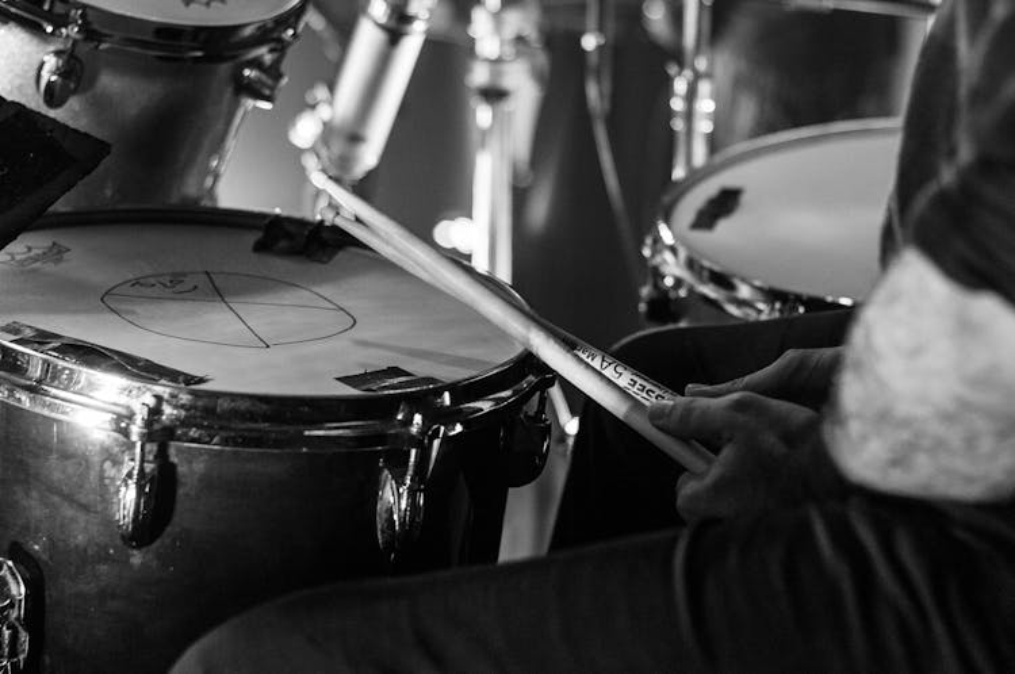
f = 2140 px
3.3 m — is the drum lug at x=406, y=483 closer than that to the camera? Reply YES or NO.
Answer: YES.
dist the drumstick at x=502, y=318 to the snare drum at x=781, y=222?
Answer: 0.49 m.
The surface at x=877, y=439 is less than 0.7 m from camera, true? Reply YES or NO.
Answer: NO.
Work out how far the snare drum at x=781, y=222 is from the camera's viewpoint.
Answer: 1.96 m.
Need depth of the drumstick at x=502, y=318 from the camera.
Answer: 1.55 m.
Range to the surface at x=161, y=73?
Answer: 1.95 m.
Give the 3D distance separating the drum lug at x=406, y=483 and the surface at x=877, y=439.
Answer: 0.36 m.
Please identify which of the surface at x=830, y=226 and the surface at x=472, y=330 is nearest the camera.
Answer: The surface at x=472, y=330.
